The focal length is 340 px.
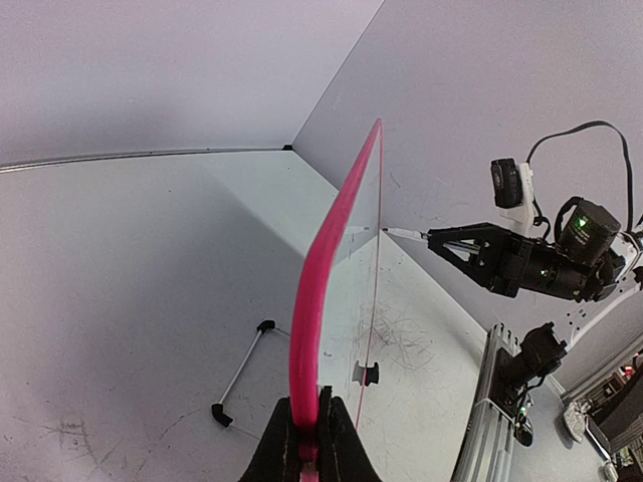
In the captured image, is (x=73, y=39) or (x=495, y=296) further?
(x=495, y=296)

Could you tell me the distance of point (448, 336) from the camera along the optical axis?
63.2 centimetres

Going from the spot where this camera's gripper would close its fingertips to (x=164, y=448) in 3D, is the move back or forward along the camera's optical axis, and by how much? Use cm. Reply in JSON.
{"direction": "forward", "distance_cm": 15.0}

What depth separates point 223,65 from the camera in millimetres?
577

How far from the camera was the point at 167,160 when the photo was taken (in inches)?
22.82

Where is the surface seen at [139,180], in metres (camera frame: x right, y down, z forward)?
(-0.280, -0.088, 0.499)

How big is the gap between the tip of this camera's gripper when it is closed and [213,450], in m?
0.247

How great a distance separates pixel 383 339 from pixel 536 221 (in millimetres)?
299

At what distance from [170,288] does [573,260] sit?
471 millimetres

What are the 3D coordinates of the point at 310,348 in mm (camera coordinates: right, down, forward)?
(0, 25, 71)

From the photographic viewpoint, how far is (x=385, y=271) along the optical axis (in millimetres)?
695

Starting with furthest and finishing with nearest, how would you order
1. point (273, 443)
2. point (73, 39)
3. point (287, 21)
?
point (287, 21) > point (73, 39) > point (273, 443)

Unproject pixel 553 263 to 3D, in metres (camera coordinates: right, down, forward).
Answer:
(0.271, 0.033, 0.320)

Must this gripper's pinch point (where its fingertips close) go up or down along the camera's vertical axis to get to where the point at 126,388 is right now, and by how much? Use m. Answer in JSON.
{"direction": "down", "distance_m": 0.092}

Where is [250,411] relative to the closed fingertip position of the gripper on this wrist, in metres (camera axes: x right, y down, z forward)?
(-0.065, 0.132, 0.227)

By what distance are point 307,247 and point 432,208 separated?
36.3cm

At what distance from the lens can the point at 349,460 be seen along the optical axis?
61 mm

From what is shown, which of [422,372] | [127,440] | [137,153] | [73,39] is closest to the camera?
[127,440]

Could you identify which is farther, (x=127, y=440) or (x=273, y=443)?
(x=127, y=440)

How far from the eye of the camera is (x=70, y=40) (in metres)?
0.330

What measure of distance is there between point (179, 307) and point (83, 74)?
1.194 ft

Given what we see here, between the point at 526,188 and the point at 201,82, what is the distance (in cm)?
55.5

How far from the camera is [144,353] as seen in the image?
0.304 metres

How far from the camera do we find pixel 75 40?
0.336 m

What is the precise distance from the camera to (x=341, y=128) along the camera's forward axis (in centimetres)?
88.9

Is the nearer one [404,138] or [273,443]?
[273,443]

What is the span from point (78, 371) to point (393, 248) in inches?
27.28
